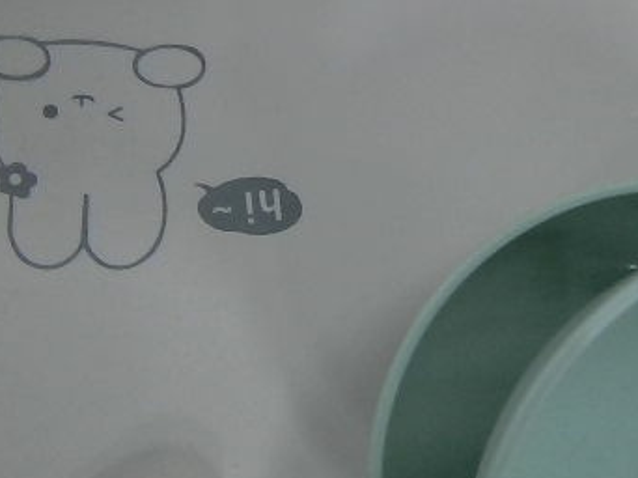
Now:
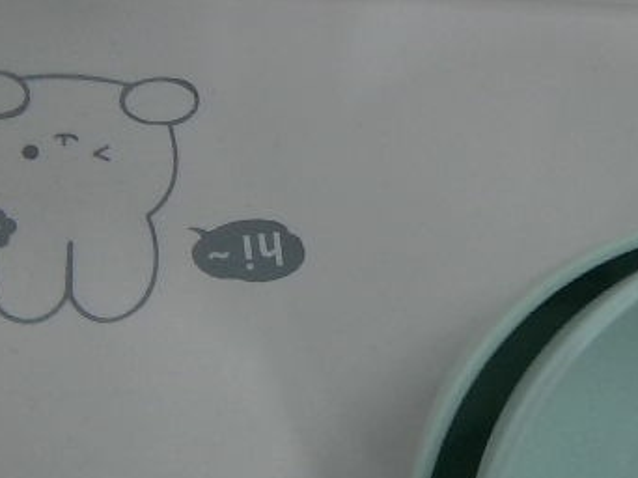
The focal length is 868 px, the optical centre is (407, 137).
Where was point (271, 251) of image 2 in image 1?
[271, 206]
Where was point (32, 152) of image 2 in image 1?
[52, 111]
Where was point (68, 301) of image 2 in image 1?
[83, 249]
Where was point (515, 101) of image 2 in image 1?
[499, 71]
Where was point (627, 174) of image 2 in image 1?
[603, 141]
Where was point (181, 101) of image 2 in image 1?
[189, 67]
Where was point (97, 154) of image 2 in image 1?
[112, 114]
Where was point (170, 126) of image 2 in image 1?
[179, 89]
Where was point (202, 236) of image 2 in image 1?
[207, 191]
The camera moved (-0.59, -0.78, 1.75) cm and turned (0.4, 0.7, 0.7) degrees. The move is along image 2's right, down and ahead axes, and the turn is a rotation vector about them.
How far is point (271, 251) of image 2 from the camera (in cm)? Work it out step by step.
Match in image 1: (271, 206)
Lens distortion: small
With the camera's turn undone = (271, 206) rotated by (-0.4, -0.7, -0.7) degrees = (261, 214)
Disparity in y = 214 - 251 = -37 px
Pixels from centre = 214 - 137 = 77 px
Depth = (focal length * move down - pixels from centre * move ahead) / disparity = (868 * (-0.78) - 77 * 1.75) / (-37) = (-677.04 - 134.75) / (-37) = -811.79 / (-37) = 21.9 cm
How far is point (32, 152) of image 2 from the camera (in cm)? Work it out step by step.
Match in image 1: (52, 111)
Lens distortion: small
With the camera's turn undone = (52, 111) rotated by (-0.4, -0.7, -0.7) degrees = (39, 121)
Disparity in y = 121 - 152 = -31 px
Pixels from centre = 121 - 137 = -16 px
Depth = (focal length * move down - pixels from centre * move ahead) / disparity = (868 * (-0.78) - (-16) * 1.75) / (-31) = (-677.04 - (-28)) / (-31) = -649.04 / (-31) = 20.9 cm
